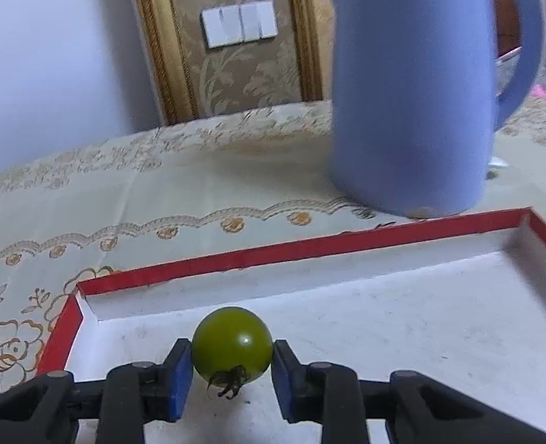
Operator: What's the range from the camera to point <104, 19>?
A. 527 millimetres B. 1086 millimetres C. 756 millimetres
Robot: C.
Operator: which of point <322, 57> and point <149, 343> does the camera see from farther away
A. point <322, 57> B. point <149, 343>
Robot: A.
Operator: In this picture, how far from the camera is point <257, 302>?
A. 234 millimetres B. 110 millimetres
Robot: A.
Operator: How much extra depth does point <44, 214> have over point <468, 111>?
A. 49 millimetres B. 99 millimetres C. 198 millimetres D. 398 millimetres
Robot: B.
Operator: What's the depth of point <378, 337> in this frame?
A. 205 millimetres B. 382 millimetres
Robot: A.
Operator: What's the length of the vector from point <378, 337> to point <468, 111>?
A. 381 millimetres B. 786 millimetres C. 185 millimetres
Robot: C.
